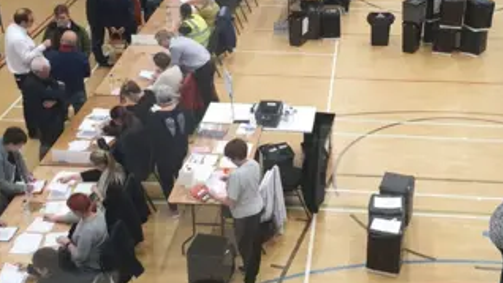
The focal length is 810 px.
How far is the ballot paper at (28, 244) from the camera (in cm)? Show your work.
Edges: (9, 251), (43, 235)
Actual size ≈ 32.9 cm
Apparent size = √((43 - 9)² + (251 - 235)²) = 38 px
Depth = focal length · actual size / apparent size = 810 · 32.9 / 38 = 701.3 cm
